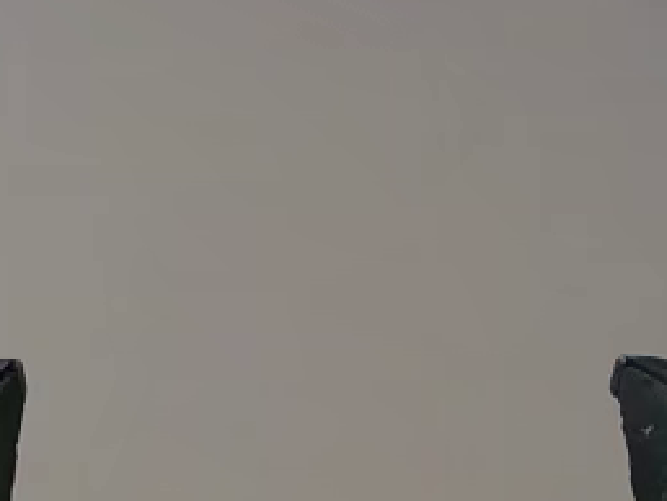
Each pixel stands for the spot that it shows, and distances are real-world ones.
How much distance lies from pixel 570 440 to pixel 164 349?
3.58 inches

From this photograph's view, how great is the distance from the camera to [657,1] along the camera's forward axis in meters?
0.40

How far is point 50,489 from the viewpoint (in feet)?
0.64

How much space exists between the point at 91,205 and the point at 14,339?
0.06 m

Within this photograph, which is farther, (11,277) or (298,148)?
(298,148)

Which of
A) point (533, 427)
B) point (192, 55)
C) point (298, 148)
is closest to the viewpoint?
point (533, 427)

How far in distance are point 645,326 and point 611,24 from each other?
0.570 feet

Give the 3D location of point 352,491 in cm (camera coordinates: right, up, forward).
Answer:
(0.4, -4.8, 19.8)

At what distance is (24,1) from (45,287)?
188mm

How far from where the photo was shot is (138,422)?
0.694 ft

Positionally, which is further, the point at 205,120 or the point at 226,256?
the point at 205,120

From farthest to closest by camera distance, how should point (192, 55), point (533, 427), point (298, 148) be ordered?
point (192, 55) > point (298, 148) > point (533, 427)

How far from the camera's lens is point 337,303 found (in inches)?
9.71

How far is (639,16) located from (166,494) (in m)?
0.27

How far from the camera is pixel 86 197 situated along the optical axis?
0.28 meters

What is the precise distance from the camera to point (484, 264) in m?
0.26

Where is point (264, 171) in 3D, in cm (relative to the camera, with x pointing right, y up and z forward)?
(-2.0, 2.2, 29.5)

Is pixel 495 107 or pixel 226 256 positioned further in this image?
pixel 495 107

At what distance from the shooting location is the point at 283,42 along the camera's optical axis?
0.37 meters

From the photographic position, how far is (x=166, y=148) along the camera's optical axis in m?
0.30

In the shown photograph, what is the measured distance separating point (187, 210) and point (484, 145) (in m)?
0.09

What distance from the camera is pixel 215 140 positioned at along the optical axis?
309 mm

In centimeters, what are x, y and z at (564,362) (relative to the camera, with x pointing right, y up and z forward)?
(5.1, -2.5, 23.1)
